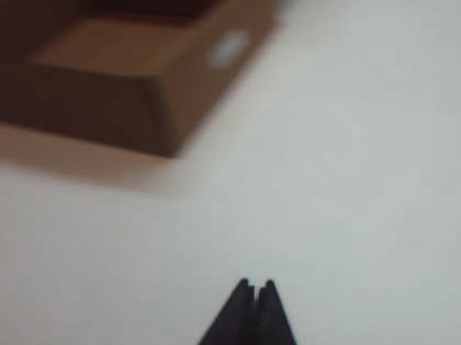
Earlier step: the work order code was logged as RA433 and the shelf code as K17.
How long is a straight line from the fingertips to the box at column 124, row 55? No need to be exact.

Around 15 in, I'd say.

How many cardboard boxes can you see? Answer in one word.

One

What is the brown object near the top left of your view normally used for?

It is normally used for holding, storing or carrying things.

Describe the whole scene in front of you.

A brown, open-topped cardboard box sits on a plain white surface at the top left, partly cut off by the edge of the view. The dark tips of your gripper show at the bottom, and the rest of the surface looks empty. The picture is quite blurry.

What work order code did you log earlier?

The work order code I logged was RA433.

